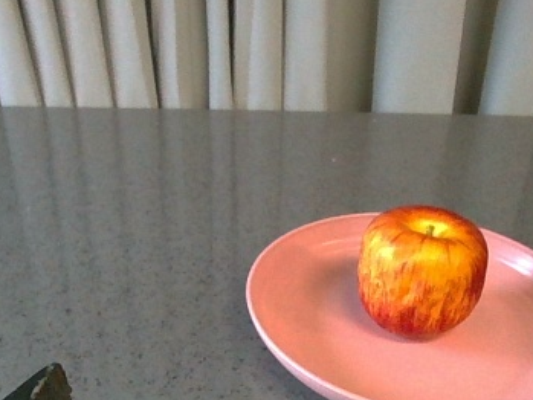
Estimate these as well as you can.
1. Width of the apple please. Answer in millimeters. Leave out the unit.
67
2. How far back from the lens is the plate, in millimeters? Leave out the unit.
315
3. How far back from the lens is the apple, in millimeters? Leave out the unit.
308
